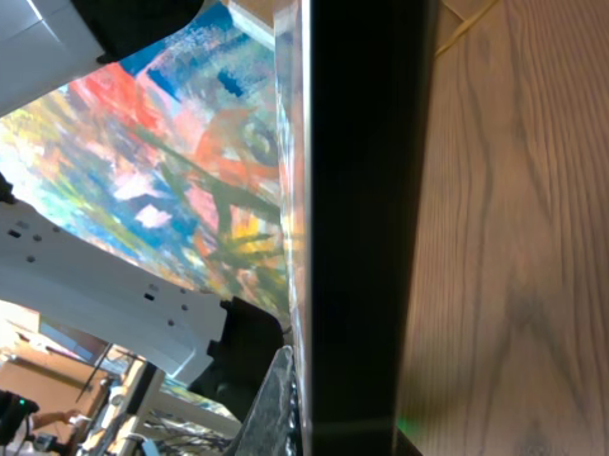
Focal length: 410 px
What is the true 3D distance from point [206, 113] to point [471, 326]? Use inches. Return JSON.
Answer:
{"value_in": 30.2}
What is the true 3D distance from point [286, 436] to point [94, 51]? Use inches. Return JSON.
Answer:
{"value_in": 7.6}
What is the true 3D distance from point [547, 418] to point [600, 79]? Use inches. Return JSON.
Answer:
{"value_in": 11.2}
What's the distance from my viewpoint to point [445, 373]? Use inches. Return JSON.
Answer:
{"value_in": 13.3}
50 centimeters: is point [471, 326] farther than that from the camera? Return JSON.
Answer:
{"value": false}
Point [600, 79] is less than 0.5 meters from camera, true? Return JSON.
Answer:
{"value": true}
